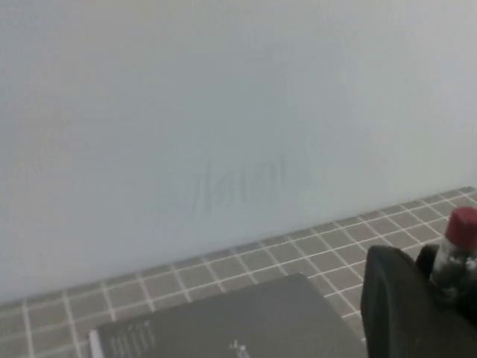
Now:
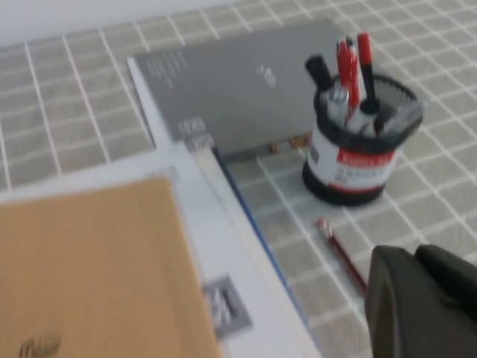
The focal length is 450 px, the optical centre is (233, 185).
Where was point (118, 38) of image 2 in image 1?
[83, 303]
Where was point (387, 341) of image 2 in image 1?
on the gripper
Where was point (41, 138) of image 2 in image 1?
out of view
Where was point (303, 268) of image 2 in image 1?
out of view
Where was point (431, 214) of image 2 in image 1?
out of view
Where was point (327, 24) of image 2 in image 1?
[301, 281]
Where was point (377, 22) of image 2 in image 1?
[352, 279]
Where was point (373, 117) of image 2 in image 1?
out of view
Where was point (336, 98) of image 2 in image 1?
out of view
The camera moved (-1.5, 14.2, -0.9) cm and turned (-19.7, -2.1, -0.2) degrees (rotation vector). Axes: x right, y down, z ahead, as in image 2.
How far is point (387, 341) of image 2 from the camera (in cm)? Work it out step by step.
Same point in image 1: it moves with the camera, so can't triangulate
Estimated depth ≈ 10.1 cm
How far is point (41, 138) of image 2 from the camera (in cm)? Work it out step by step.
Same point in image 1: out of view, so can't triangulate
Estimated depth ≈ 48.5 cm
